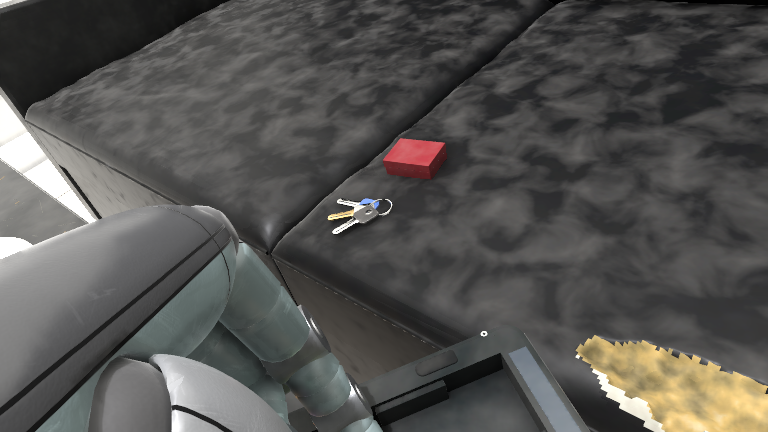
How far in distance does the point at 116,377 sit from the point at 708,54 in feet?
2.44

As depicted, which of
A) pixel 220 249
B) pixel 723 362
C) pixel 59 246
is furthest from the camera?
pixel 723 362

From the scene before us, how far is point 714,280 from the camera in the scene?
42.5cm

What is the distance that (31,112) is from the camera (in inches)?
42.74

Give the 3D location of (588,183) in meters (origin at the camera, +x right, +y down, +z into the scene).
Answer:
(0.196, -0.031, 0.539)

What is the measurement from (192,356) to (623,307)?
35.4cm

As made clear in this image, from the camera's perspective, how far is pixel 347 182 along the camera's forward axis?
0.64m

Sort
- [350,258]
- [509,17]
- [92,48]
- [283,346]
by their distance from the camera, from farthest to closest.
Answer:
[92,48], [509,17], [350,258], [283,346]

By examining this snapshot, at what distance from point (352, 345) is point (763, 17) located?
2.097 feet

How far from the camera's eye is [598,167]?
553 mm

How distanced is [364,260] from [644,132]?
12.42 inches

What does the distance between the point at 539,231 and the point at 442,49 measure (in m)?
0.43

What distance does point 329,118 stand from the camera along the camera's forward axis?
2.507ft

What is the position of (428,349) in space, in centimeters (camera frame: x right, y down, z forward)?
(3.9, 11.8, 49.6)

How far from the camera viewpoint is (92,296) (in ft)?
0.28

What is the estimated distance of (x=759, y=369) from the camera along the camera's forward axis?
0.36 metres

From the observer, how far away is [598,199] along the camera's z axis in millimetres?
518

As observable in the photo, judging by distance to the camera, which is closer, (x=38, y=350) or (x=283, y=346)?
(x=38, y=350)

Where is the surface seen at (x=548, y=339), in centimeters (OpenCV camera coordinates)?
(12.2, 9.2, 41.8)

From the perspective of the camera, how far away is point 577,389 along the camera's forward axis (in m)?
0.39

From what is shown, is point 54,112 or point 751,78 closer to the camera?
point 751,78

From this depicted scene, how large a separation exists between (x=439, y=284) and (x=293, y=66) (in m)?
0.57

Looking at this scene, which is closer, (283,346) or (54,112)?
(283,346)
